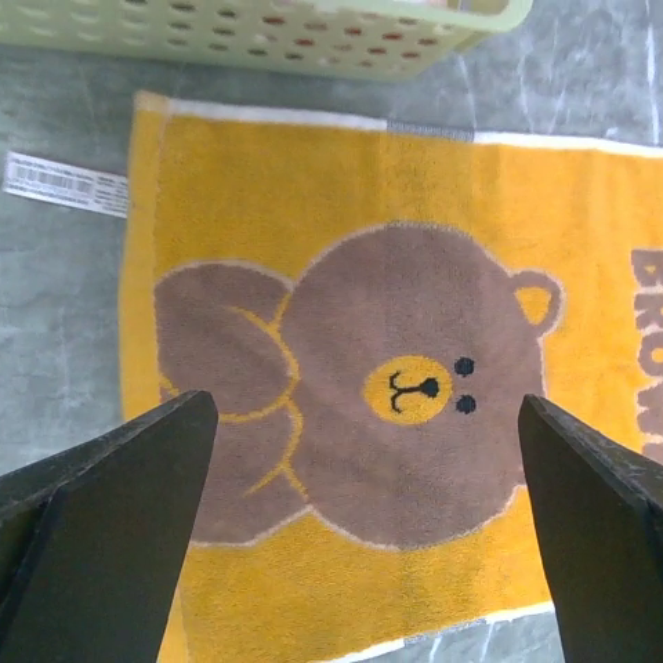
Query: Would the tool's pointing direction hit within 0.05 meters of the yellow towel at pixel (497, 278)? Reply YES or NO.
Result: NO.
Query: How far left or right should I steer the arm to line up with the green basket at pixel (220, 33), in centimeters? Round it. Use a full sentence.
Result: Measured left/right from the fingertips, the green basket at pixel (220, 33) sits 6 centimeters left.
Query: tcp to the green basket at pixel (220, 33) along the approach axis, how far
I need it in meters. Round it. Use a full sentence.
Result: Along where the gripper points, the separation between its tips and the green basket at pixel (220, 33) is 0.14 meters.
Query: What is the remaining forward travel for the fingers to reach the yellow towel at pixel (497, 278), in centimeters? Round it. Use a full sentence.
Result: Only counting the approach direction, the yellow towel at pixel (497, 278) is forward of the fingertip plane by 14 centimeters.
